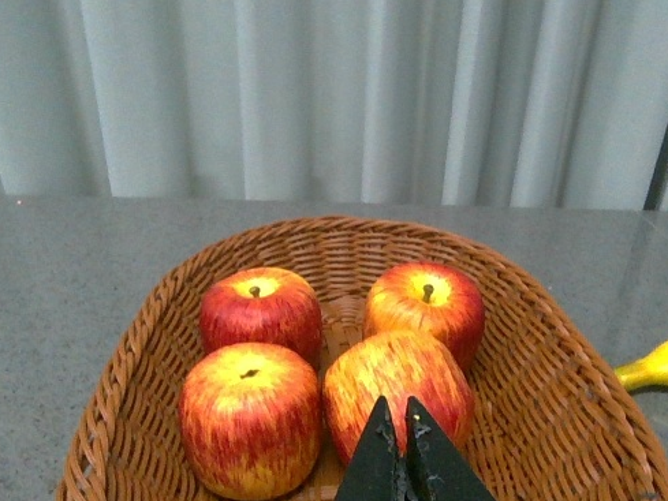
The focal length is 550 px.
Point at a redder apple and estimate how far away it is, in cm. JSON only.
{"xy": [250, 402], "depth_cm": 23.1}
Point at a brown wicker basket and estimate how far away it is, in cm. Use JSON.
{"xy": [566, 452], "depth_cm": 25.5}
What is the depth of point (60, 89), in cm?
62.8
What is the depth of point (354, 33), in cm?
58.8
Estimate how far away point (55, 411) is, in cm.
32.8
